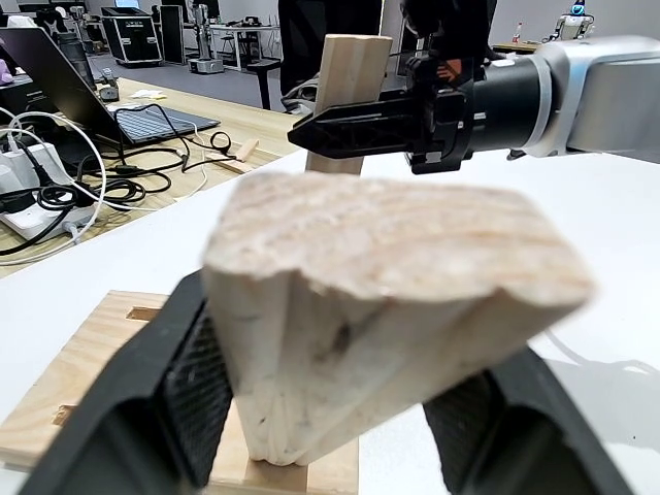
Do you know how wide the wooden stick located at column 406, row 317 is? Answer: It measures about 6.8cm.
